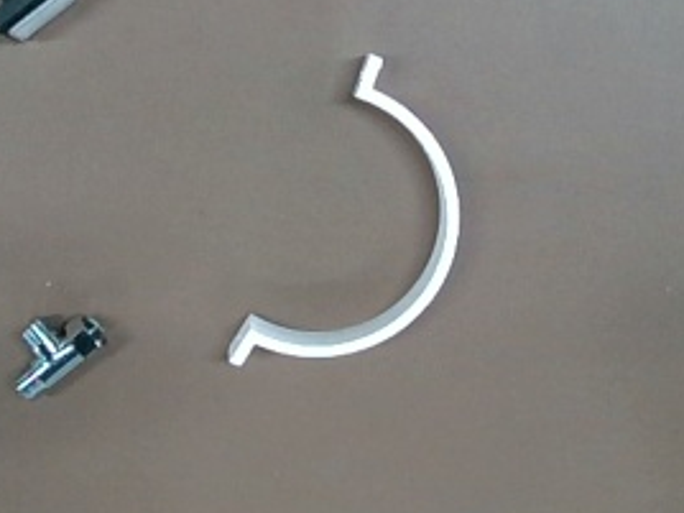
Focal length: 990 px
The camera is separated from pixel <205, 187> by fifty-seven centimetres.
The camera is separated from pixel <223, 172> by fifty-seven centimetres.
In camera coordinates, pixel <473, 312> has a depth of sixty centimetres.
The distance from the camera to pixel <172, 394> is fifty-nine centimetres.
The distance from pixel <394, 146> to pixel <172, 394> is twenty centimetres.
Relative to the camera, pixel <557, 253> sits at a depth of fifty-nine centimetres.
